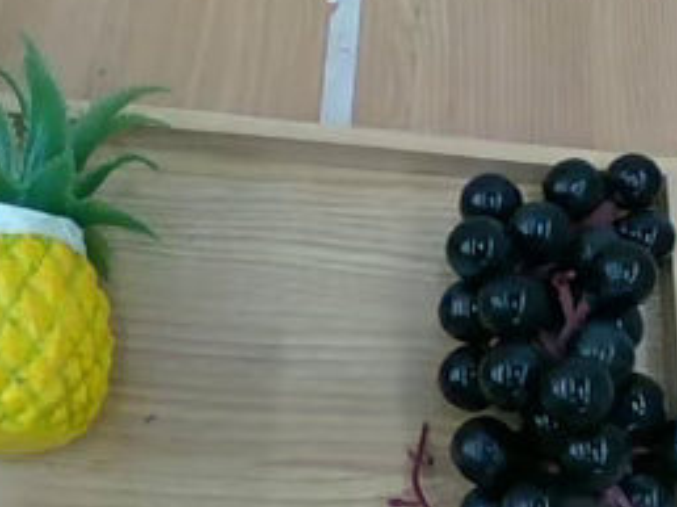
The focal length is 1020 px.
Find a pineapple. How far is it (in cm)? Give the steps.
Pixel: (9, 345)
Endpoints: (17, 454), (45, 63)
Size in pixels = sqrt((45 - 17)^2 + (454 - 63)^2) = 392 px
Physical size ≈ 11.7 cm
Distance = focal length * physical size / size in pixels = 1020 * 11.7 / 392 = 30.4 cm
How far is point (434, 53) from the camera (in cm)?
41.5
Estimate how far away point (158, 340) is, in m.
0.343
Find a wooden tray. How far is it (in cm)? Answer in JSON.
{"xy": [284, 345], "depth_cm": 34.6}
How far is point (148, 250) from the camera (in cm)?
35.8
